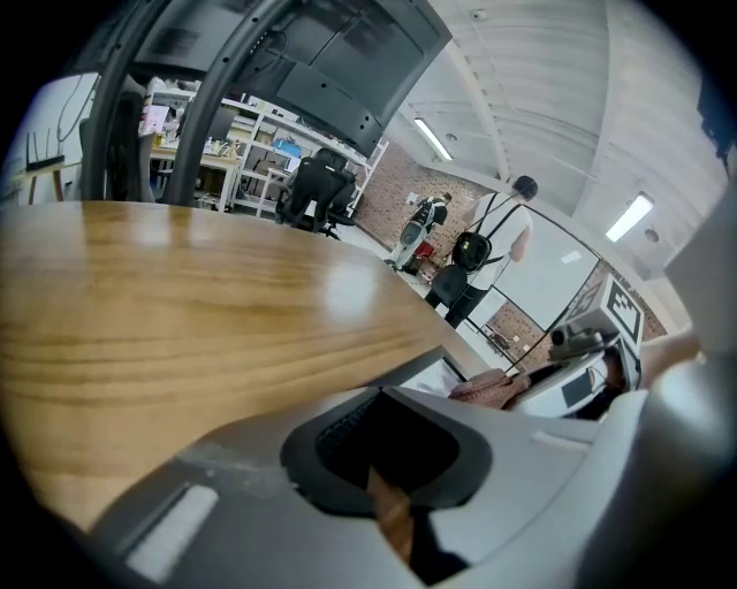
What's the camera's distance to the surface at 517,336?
2534 millimetres.
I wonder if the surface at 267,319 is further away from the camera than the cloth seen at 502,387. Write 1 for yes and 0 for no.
1
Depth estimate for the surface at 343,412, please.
76 millimetres.
